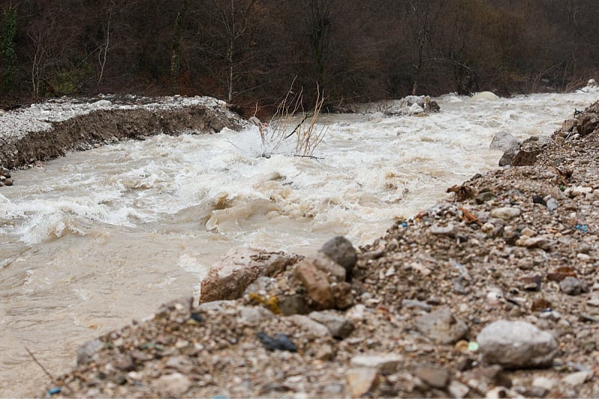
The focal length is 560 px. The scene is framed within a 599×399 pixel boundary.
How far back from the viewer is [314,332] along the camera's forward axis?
8.75ft

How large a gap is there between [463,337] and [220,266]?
1.92 m

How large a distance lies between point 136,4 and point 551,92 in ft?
65.0

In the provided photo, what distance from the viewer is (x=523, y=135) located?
39.3ft

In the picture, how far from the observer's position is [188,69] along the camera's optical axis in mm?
19828

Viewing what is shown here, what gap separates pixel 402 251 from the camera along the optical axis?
3.48 m

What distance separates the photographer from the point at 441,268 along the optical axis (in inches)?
127

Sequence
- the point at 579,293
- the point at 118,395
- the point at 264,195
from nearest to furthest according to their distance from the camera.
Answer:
the point at 118,395 < the point at 579,293 < the point at 264,195

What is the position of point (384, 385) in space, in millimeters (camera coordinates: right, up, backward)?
(332, -726, -2195)

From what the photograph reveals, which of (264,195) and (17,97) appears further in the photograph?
(17,97)

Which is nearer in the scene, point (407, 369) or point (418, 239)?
point (407, 369)

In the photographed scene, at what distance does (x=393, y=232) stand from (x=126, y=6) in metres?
18.4

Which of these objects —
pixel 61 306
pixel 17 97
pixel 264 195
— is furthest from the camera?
pixel 17 97

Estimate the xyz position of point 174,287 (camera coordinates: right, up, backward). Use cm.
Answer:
(-109, -77, -492)

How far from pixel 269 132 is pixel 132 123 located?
3.58 metres

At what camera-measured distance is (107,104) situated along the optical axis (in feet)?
44.1

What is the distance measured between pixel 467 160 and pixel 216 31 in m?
12.8

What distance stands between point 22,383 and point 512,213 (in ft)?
11.3

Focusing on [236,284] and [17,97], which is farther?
[17,97]

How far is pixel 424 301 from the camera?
2.98 m

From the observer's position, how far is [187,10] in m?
19.9

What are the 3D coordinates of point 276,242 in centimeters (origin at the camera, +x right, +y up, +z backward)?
(-25, -46, -605)

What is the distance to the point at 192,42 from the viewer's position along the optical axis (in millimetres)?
20172
